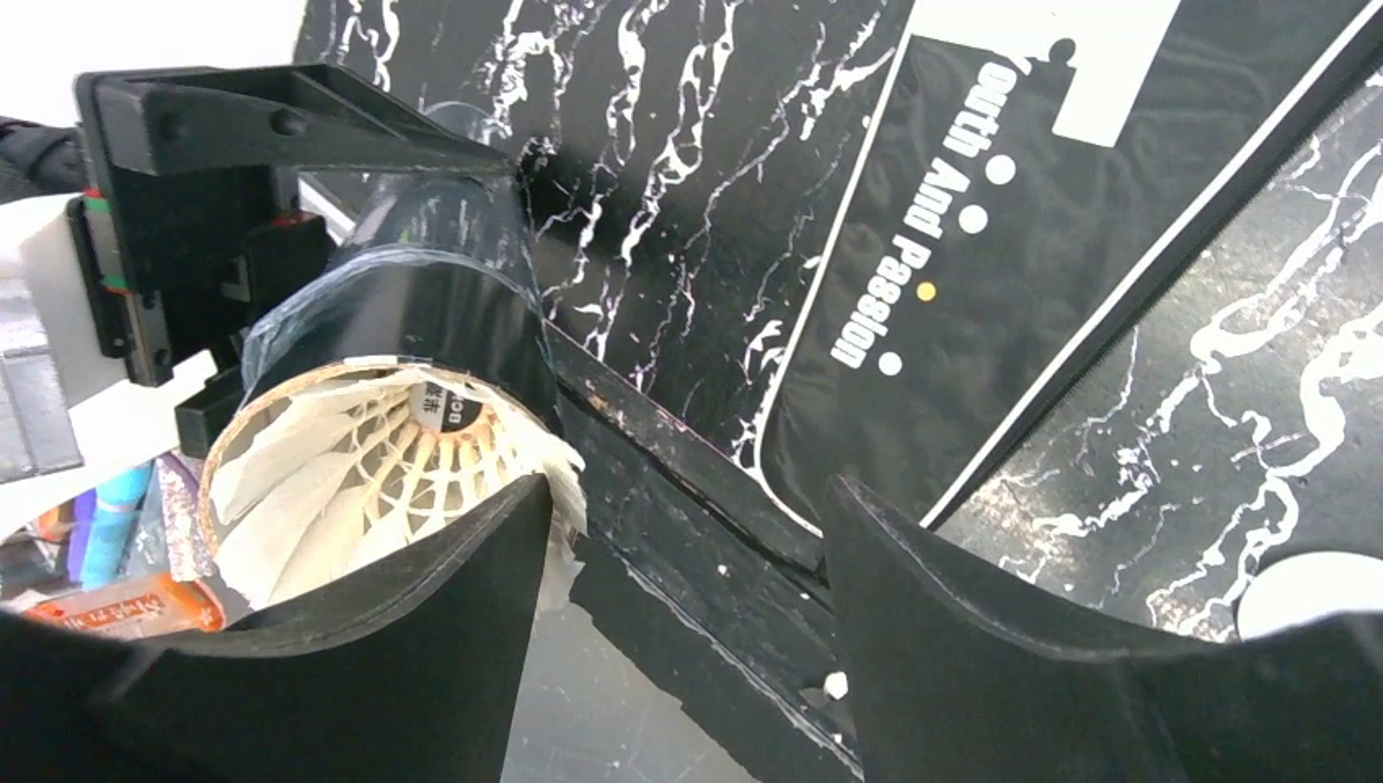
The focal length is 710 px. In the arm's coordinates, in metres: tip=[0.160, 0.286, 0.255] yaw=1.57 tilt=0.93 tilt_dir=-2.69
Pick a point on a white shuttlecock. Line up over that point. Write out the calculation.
White shuttlecock: pixel (372, 449)
Where the gripper would land: (918, 417)
Gap right in the image ≈ -0.048 m
Gap up in the image ≈ 0.010 m (measured in the arm's xy plane; from this camera angle, the point appears below the landing spot)
Image right, in the arm's axes = (cos(yaw), sin(yaw)) = (cos(1.57), sin(1.57)) = (0.001, 1.000)
Image up, in the arm's axes = (-sin(yaw), cos(yaw)) = (-1.000, 0.001)
Move = gap right × image right + gap up × image up = -0.048 × (0.001, 1.000) + 0.010 × (-1.000, 0.001) = (-0.010, -0.048) m
New position = tip + move = (0.160, 0.286) + (-0.010, -0.048) = (0.150, 0.238) m
Distance to move = √((-0.010)² + (-0.048)²) = 0.049 m
Lined up already (within 0.02 m)? 0.049 ≥ 0.02, so no
